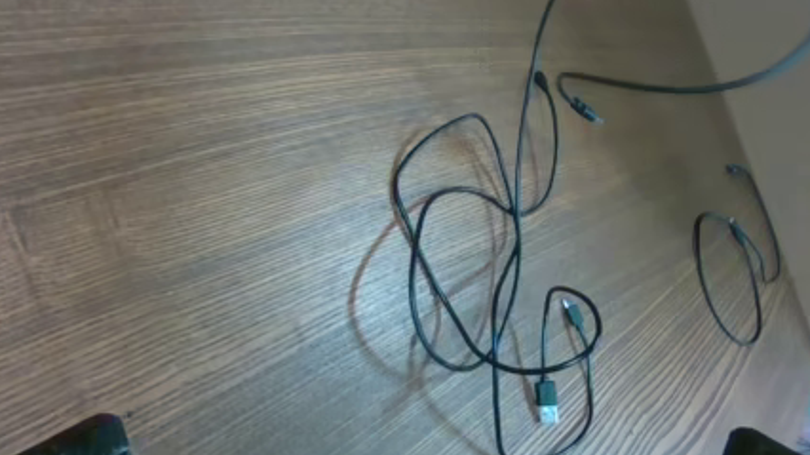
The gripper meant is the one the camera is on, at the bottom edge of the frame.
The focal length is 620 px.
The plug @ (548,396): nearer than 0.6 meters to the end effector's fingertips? yes
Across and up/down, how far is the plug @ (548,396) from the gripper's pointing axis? 0.083 meters right; 0.227 meters down
